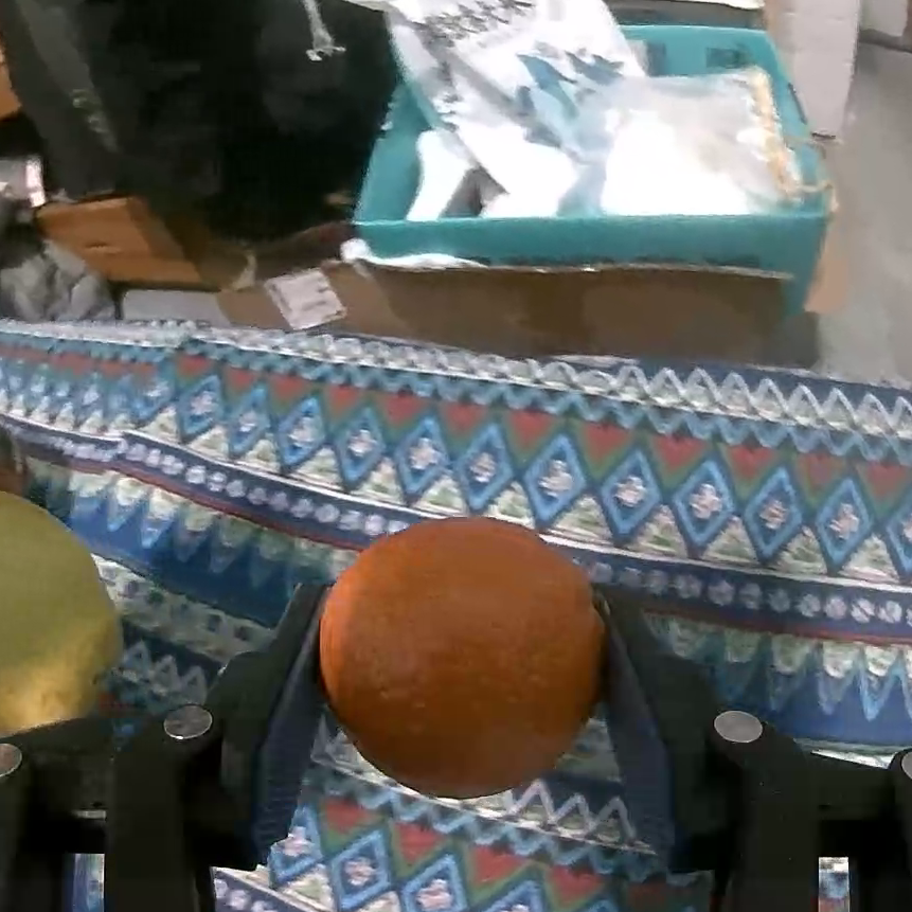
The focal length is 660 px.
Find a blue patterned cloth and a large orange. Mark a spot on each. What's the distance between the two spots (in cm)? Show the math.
Blue patterned cloth: pixel (879, 572), depth ≈ 25.6 cm
Large orange: pixel (462, 639), depth ≈ 8.8 cm
Difference across the image ≈ 19.8 cm
Depth difference = 25.6 - 8.8 = 16.8 cm
Total distance = √(difference across the image² + depth difference²) = √(19.8² + 16.8²) = 26.0 cm
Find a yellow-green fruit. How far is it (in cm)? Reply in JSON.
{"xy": [2, 620], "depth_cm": 12.6}
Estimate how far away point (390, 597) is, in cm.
9.3
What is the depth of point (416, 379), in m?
0.341
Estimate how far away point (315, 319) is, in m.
0.776
